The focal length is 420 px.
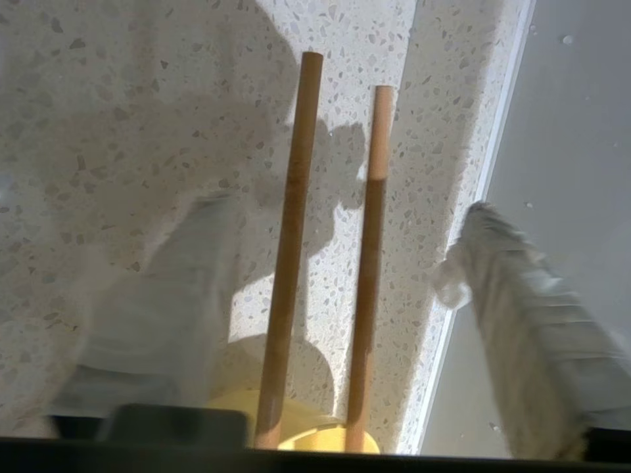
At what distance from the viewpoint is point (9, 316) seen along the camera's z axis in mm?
115

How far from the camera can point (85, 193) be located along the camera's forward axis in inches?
4.78

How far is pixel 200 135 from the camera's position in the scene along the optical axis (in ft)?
0.46

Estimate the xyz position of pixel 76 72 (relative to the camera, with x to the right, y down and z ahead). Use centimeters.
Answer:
(-6.5, -4.4, 11.3)

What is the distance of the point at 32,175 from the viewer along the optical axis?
0.11 metres

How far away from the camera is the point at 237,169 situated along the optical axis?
0.502ft

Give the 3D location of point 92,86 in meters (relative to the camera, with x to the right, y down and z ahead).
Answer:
(-0.062, -0.042, 0.116)

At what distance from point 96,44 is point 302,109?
0.07 metres

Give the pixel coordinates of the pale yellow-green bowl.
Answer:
(307, 427)

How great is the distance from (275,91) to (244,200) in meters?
0.04

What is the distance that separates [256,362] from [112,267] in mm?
78

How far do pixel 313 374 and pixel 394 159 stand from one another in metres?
0.11

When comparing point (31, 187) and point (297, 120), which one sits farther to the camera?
point (297, 120)

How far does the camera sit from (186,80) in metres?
0.13

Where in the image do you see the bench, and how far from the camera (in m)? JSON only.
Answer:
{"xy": [84, 131], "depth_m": 0.117}

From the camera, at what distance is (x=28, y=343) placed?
120mm

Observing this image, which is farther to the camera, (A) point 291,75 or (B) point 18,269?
(A) point 291,75

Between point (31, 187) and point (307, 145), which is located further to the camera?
point (307, 145)

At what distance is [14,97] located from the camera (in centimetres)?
10.5
